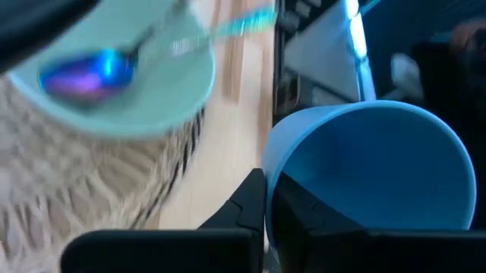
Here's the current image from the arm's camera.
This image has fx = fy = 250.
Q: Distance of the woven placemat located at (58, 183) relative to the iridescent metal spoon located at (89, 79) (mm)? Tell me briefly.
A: Best guess: 88 mm.
